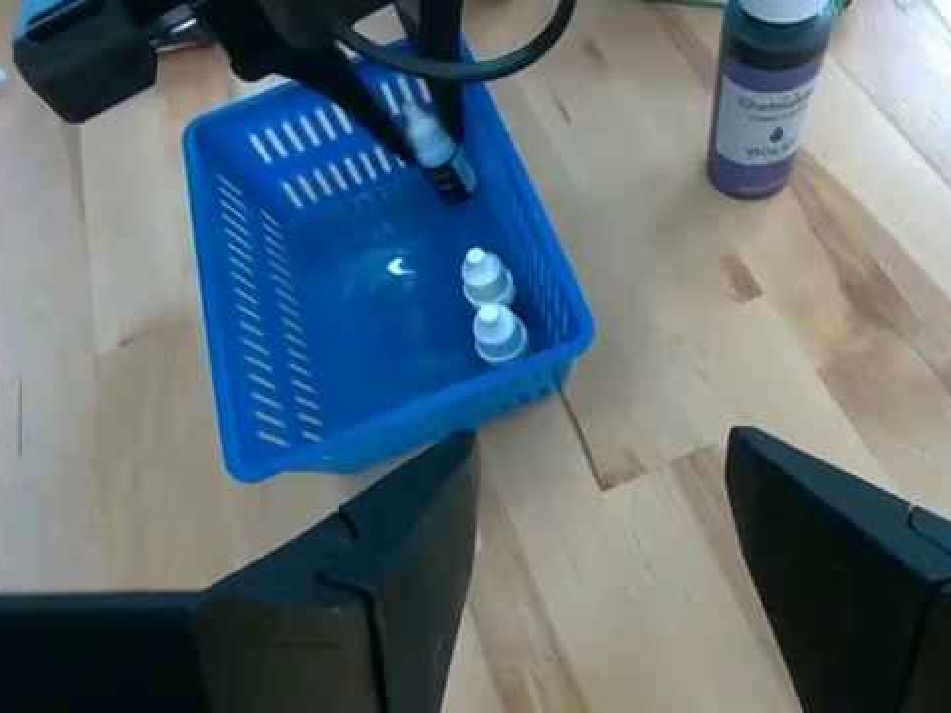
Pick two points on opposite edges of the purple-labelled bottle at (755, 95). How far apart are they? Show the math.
Real span ≈ 3.3 cm
Opposite edges: (713, 90), (809, 102)
Span in pixels = √((809 − 713)² + (102 − 90)²) = 97 px
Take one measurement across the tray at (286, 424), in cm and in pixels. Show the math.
Real span ≈ 11.8 cm
Opposite edges: (200, 296), (558, 241)
Span in pixels = √((558 − 200)² + (296 − 241)²) = 362 px
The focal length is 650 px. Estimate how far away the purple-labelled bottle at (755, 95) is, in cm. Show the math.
Distance = focal length × real span / span in pixels = 650 × 3.3 / 97 = 22.1 cm
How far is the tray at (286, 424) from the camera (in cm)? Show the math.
Distance = focal length × real span / span in pixels = 650 × 11.8 / 362 = 21.2 cm
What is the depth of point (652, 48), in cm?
30.8
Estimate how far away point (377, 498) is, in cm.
7.8
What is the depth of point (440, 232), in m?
0.28
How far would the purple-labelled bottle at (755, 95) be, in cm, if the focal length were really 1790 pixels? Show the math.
Distance = focal length × real span / span in pixels = 1790 × 3.3 / 97 = 60.9 cm
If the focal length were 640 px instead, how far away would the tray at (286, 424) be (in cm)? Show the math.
Distance = focal length × real span / span in pixels = 640 × 11.8 / 362 = 20.9 cm
